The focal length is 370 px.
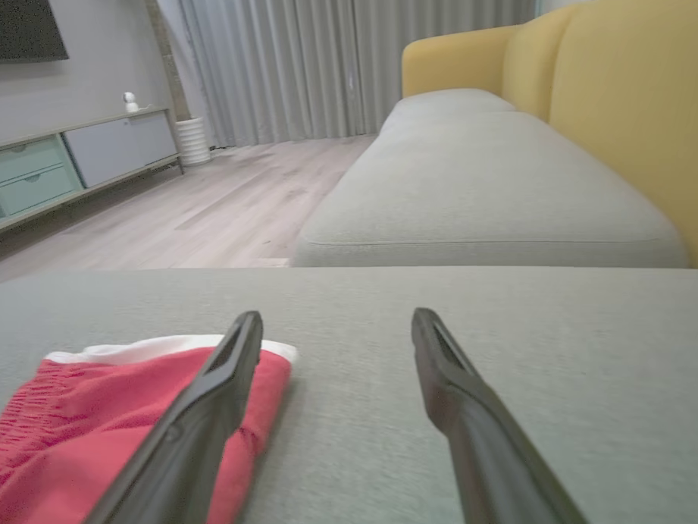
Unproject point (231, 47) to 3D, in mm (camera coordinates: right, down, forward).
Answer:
(-1077, -1960, 3500)

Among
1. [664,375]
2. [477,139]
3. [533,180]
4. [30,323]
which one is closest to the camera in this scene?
[664,375]

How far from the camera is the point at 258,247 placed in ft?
4.769

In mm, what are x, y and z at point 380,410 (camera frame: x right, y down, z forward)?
(18, 85, 208)

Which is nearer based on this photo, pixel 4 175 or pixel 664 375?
pixel 664 375

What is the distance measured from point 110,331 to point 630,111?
0.924 m

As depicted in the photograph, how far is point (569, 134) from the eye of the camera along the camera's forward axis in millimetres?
1109

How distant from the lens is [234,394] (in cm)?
8.0

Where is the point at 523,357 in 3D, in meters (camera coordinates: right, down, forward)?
(0.110, 0.061, 0.237)

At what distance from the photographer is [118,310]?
1.170ft

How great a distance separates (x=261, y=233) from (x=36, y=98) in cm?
180.8

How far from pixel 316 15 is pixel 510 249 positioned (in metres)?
3.440

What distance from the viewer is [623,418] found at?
0.624 ft

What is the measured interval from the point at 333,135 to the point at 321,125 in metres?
0.146

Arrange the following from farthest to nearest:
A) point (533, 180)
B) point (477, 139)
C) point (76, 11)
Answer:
point (76, 11)
point (477, 139)
point (533, 180)

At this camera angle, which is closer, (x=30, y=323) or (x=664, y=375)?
(x=664, y=375)

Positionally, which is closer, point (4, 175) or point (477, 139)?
point (477, 139)

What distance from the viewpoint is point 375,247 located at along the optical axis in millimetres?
550

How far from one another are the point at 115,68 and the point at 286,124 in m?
1.478

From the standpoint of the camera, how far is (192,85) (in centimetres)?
360.1

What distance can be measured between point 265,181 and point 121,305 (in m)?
2.127

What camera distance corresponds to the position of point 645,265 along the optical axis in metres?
0.470

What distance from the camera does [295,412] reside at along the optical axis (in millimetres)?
212
